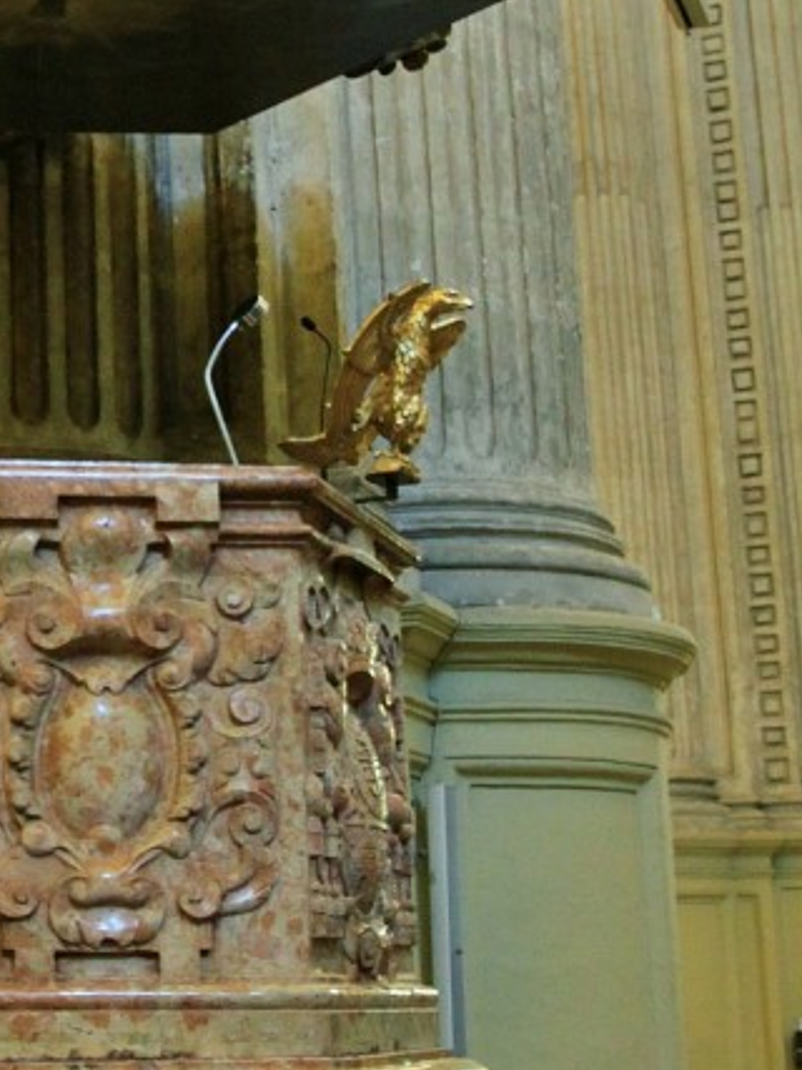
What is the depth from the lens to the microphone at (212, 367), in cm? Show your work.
Opposite edges: (259, 294), (228, 463)
Actual span across the view ≈ 30.6 cm
Span in pixels = √((259 − 228)² + (463 − 294)²) = 172 px
Focal length ≈ 2420 px
Distance = focal length × actual span / span in pixels = 2420 × 30.6 / 172 = 430.5 cm
